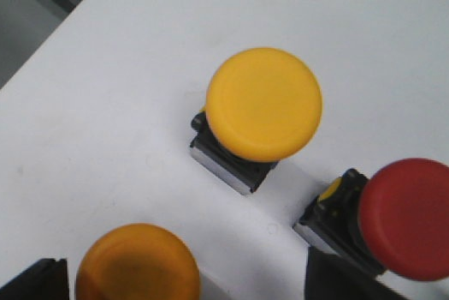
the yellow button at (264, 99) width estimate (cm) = 3.8
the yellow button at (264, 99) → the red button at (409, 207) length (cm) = 5.7
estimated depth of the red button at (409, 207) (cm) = 13.3
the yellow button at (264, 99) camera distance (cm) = 13.8
